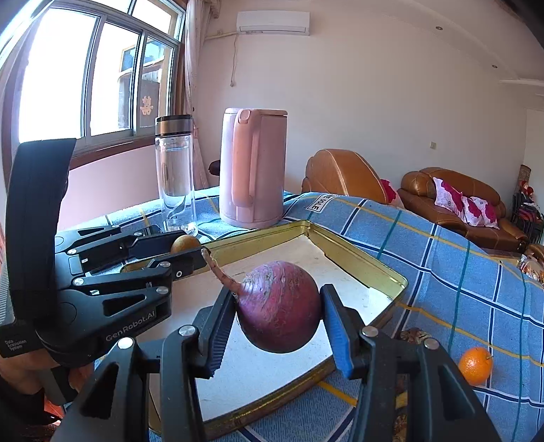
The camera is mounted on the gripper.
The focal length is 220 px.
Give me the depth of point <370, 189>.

1140 millimetres, roughly.

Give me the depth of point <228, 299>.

101 millimetres, roughly.

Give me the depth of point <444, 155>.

2087 millimetres, roughly.

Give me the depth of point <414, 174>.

2101 millimetres, roughly.

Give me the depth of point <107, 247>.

131 millimetres, roughly.

